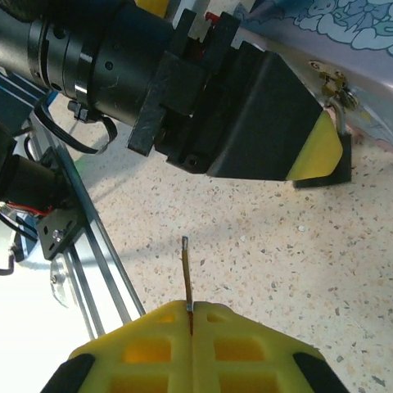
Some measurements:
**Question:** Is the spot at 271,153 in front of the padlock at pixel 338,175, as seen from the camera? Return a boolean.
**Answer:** true

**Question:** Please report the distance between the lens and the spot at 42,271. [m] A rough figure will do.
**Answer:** 0.38

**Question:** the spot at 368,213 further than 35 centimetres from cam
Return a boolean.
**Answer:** false

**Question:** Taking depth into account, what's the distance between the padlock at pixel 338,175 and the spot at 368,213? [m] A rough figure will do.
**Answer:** 0.03

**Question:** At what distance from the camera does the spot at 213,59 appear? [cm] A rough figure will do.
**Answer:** 13

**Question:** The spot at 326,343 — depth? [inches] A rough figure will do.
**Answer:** 7

